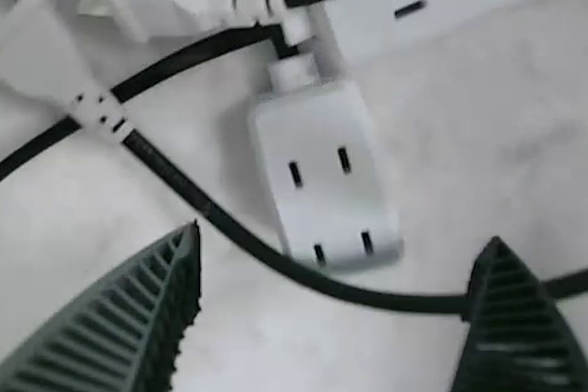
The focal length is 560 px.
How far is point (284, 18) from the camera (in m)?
0.12
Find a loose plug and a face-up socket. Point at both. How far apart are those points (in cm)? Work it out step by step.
Loose plug: pixel (22, 51), depth ~ 11.8 cm
Face-up socket: pixel (326, 177), depth ~ 12.6 cm
Offset in the image plane ~ 7.0 cm
Depth offset = 12.6 - 11.8 = 0.8 cm
Total distance = sqrt(offset in the image plane**2 + depth offset**2) = sqrt(7.0**2 + 0.8**2) = 7.0 cm
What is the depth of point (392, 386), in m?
0.18
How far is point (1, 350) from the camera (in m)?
0.18
